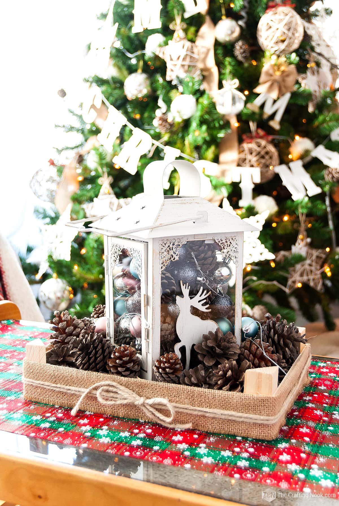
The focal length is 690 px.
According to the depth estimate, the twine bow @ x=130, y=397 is 33.6 inches from the camera.
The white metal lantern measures 7.0 inches across.
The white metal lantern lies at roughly 35.1 inches from the camera.
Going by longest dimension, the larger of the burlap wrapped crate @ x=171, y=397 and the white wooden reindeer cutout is the burlap wrapped crate.
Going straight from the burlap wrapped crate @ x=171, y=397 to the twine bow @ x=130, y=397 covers 2.0 inches.
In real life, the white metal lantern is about 11.3 inches long.
